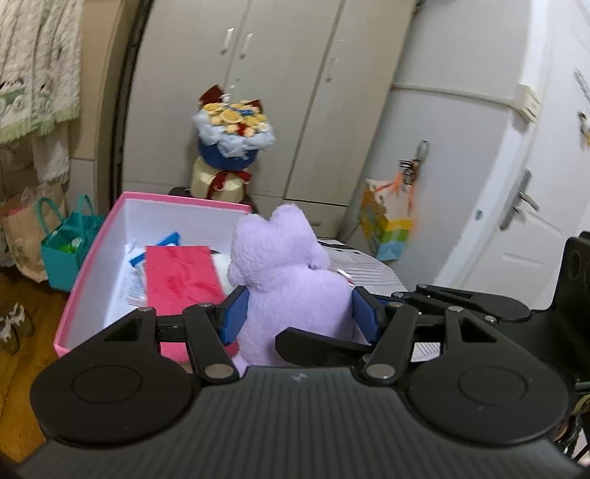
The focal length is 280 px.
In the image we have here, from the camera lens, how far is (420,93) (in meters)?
0.966

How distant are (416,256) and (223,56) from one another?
3.300ft

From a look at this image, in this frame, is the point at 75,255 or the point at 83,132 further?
the point at 83,132

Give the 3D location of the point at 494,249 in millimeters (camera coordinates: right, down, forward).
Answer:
(698, 76, 792)

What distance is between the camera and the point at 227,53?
837 millimetres

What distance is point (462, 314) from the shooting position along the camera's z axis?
86 mm

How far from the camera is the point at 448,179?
80.2cm

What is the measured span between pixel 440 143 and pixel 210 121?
0.768m

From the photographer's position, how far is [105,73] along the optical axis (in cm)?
77.9

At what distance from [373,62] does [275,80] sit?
453 millimetres

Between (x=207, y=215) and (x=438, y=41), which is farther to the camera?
(x=438, y=41)

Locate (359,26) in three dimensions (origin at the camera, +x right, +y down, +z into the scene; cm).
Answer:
(25.9, -84.8, 91.0)

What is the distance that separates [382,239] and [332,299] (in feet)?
2.704

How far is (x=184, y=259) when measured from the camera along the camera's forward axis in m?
0.328

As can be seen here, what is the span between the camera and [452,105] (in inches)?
31.30

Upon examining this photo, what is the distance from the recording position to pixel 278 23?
0.826 meters

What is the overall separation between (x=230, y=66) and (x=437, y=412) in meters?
1.076

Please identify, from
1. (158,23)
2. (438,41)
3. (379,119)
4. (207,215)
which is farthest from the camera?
(379,119)

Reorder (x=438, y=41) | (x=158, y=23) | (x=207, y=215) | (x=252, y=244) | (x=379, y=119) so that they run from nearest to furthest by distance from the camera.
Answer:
1. (x=252, y=244)
2. (x=207, y=215)
3. (x=158, y=23)
4. (x=438, y=41)
5. (x=379, y=119)

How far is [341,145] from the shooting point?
1.187 meters

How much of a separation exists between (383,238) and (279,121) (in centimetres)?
60.5

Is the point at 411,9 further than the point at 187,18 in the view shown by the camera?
Yes

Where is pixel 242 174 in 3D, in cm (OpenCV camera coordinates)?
(-18.5, -18.0, 90.2)
